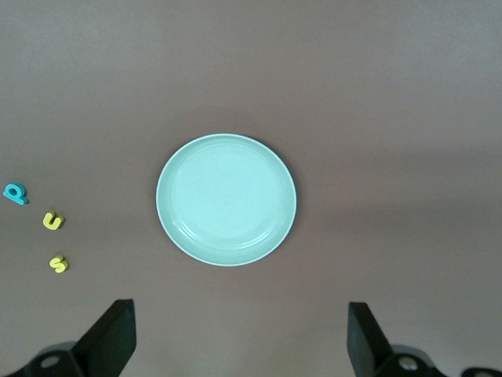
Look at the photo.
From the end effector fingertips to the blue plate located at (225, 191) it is 0.371 metres.
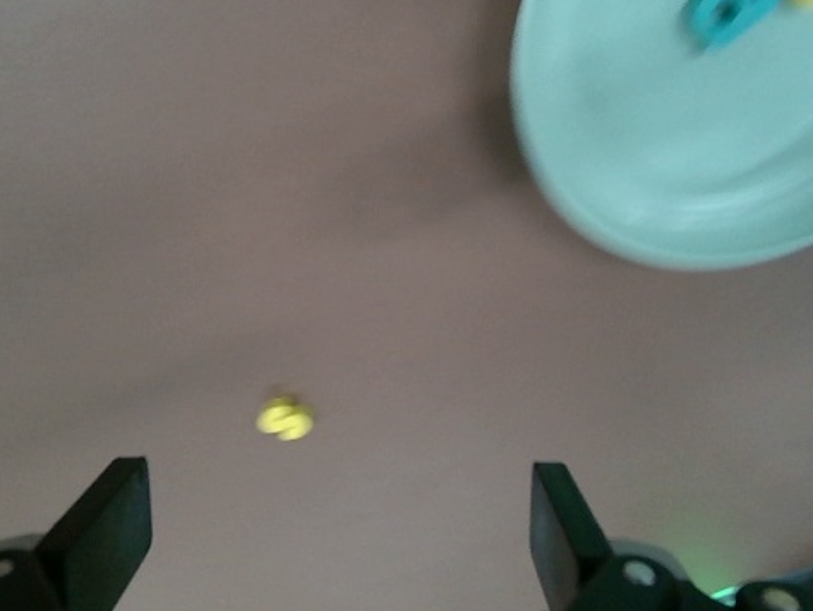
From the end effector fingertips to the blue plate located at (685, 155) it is 0.220 metres.
